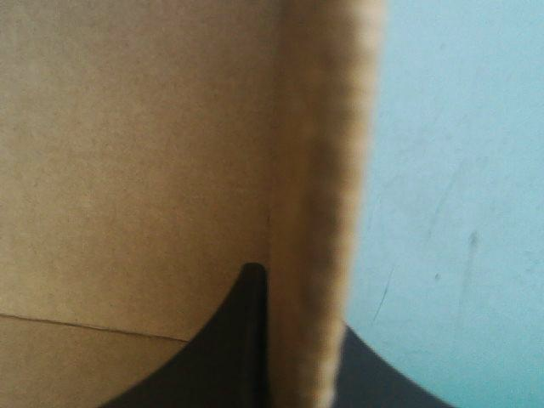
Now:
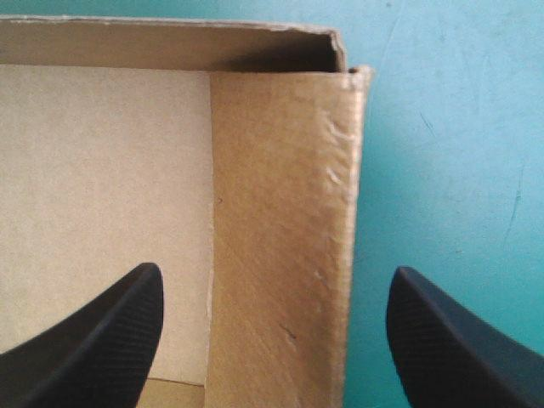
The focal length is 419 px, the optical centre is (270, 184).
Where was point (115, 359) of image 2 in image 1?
on the gripper
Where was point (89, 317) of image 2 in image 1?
on the gripper
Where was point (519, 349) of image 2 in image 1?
on the gripper
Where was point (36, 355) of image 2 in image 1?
on the gripper
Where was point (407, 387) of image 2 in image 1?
on the gripper
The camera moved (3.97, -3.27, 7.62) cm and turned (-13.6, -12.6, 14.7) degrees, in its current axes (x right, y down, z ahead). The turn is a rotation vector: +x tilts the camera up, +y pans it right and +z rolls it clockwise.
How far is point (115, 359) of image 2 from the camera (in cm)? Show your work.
Match in image 1: it moves with the camera, so can't triangulate
Depth by eye ~ 9.0 cm
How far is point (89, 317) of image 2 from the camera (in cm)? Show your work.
Match in image 1: it moves with the camera, so can't triangulate
Depth by eye ~ 8.8 cm
